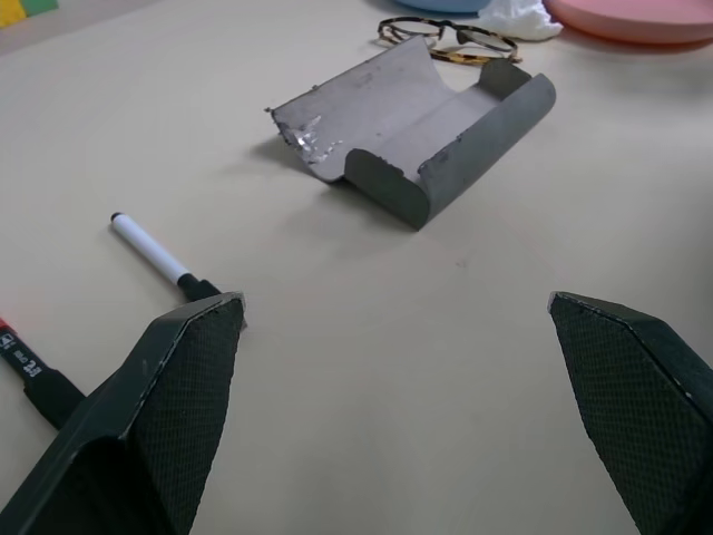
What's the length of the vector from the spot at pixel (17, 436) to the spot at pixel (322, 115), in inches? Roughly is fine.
9 in
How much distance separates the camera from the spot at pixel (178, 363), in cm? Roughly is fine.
7 cm
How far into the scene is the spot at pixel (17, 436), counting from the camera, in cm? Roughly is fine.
16 cm
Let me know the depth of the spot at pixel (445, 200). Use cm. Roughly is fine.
24 cm
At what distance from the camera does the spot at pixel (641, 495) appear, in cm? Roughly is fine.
7 cm
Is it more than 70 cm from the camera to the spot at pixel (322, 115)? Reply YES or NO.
NO
